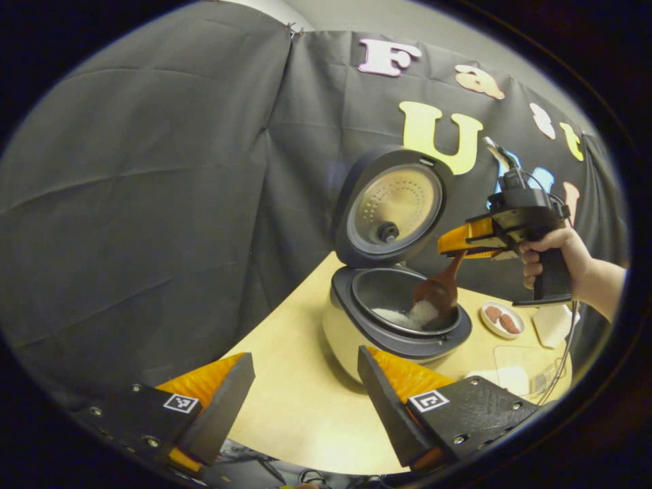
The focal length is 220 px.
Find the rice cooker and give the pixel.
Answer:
[396,319]

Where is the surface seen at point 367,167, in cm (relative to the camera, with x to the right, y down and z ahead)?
(6.3, -13.1, 30.4)

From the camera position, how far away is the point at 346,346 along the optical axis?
309 mm

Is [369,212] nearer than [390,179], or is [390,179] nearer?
[390,179]

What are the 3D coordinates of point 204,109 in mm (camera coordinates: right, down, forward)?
(-379, -512, 497)

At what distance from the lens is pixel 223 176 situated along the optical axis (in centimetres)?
66.9

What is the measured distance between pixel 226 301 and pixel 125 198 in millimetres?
613

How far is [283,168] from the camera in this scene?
2.785 ft

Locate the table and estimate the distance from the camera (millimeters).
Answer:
(291, 400), 265 millimeters

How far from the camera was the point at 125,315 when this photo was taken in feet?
1.367

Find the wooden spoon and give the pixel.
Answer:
(437, 293)

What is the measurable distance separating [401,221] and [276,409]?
45.9 cm

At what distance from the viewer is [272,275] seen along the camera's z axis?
1.039m

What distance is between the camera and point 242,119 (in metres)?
0.648

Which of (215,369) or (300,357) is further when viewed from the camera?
(300,357)

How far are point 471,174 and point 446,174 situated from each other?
52.5cm

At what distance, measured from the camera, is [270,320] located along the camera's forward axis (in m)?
0.454

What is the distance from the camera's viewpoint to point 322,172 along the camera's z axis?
2.758 ft

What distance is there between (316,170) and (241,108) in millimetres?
425

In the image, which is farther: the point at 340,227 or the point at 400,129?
the point at 400,129
